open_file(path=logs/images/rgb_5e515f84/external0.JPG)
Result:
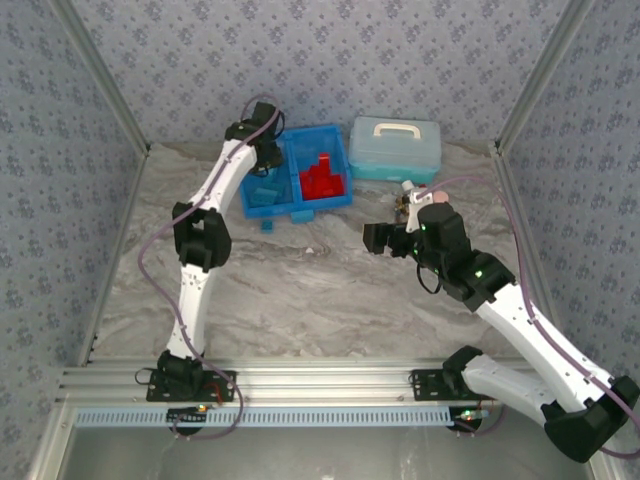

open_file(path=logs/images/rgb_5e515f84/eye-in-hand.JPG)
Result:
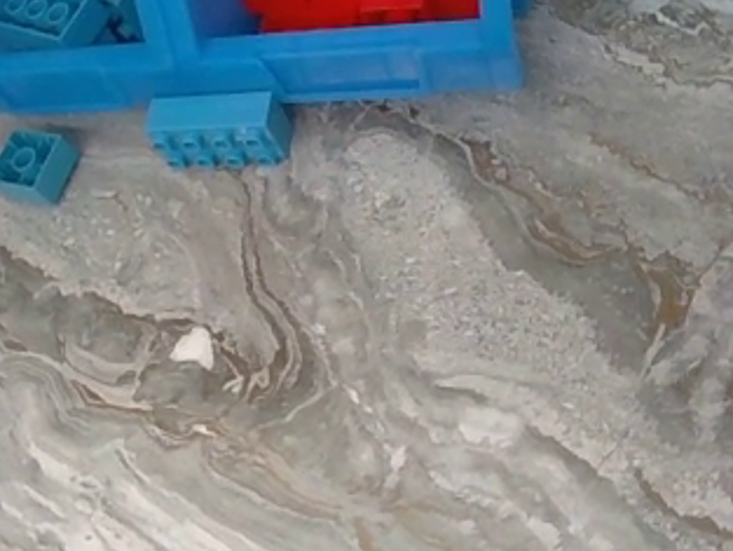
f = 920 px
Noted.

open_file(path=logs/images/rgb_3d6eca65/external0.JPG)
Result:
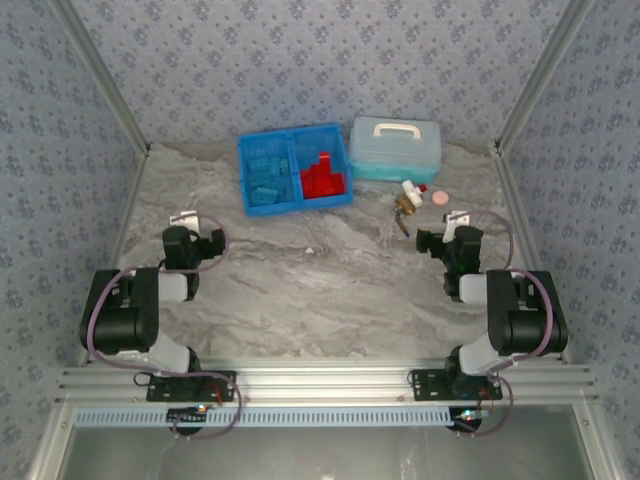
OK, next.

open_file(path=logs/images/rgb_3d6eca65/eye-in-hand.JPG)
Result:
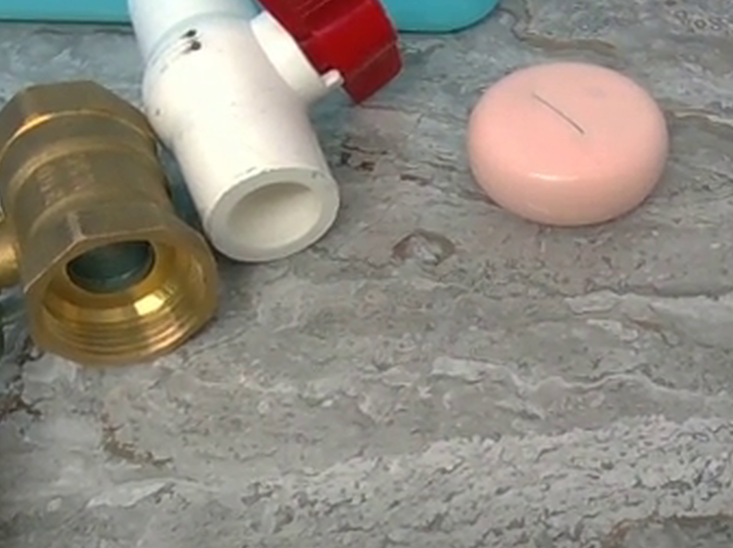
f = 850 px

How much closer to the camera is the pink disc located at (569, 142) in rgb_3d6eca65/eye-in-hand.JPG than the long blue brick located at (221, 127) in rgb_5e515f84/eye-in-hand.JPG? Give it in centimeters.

22.2 cm

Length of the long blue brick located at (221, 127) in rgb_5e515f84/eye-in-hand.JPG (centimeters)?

6.7 cm

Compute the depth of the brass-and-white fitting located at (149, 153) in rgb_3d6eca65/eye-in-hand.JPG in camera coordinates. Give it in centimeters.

18.7 cm

